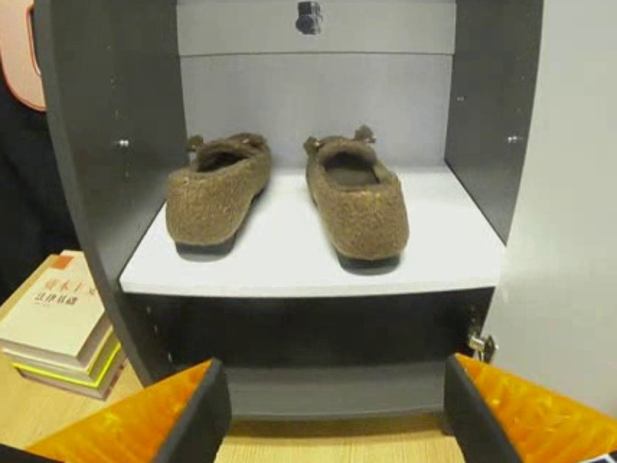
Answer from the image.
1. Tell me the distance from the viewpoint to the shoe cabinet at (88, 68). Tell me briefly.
Maybe 12.1 inches.
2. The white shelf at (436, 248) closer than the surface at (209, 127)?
yep
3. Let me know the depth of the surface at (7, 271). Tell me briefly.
I'd say 37.7 inches.
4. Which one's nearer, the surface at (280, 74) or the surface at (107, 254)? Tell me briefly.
The surface at (107, 254) is nearer the lens.
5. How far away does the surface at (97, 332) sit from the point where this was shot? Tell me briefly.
23.0 inches.
